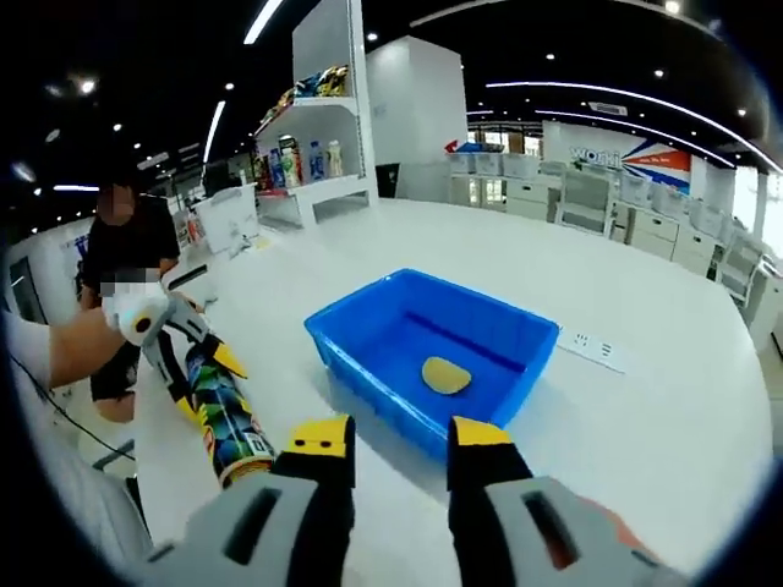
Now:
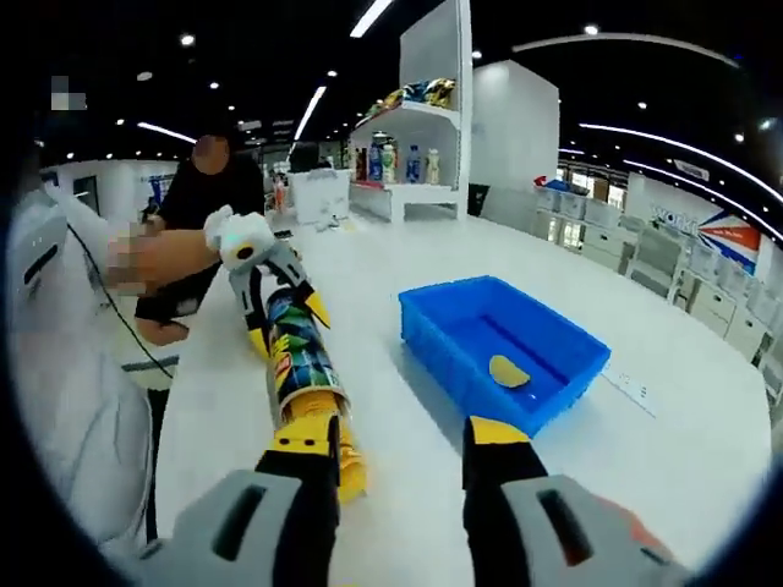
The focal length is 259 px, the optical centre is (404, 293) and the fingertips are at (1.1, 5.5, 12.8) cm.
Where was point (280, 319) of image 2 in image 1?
[196, 385]
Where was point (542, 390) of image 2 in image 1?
[492, 386]
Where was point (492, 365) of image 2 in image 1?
[426, 370]
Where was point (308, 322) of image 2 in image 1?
[223, 379]
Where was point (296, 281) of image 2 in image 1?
[200, 337]
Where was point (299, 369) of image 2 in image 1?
[222, 444]
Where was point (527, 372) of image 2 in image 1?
[469, 370]
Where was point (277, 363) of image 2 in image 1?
[201, 439]
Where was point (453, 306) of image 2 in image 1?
[368, 316]
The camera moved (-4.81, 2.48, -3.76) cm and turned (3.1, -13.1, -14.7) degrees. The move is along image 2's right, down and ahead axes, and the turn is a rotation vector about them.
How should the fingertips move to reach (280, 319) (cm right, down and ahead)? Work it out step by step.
Same point in image 1: (196, 385)
Lens distortion: too large to triangulate
Depth by eye ~ 28.3 cm
Right of the camera ~ -14.8 cm
Down from the camera ~ 3.1 cm
Offset = (right, down, depth) - fingertips = (-14.8, 3.1, 28.3) - (1.1, 5.5, 12.8) = (-15.9, -2.4, 15.5) cm
Between the fingers? no
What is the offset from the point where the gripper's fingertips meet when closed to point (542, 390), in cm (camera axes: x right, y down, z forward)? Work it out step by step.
Same point in image 1: (492, 386)
Lens distortion: too large to triangulate
Depth by eye ~ 26.6 cm
Right of the camera ~ 16.8 cm
Down from the camera ~ 11.8 cm
Offset = (right, down, depth) - fingertips = (16.8, 11.8, 26.6) - (1.1, 5.5, 12.8) = (15.7, 6.3, 13.8) cm
Between the fingers? no
